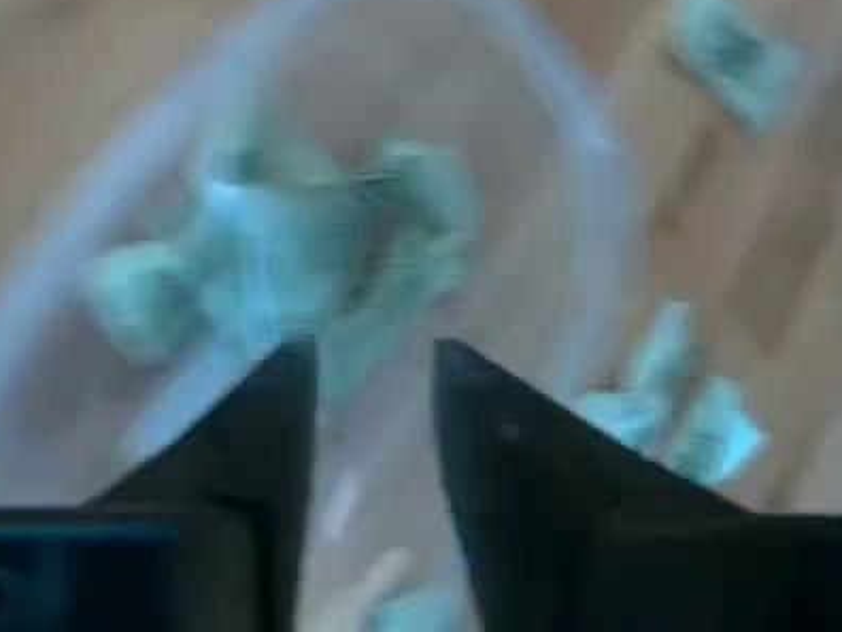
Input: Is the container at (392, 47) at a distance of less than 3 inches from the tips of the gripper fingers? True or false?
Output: false
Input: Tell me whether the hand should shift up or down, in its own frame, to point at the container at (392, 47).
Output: up
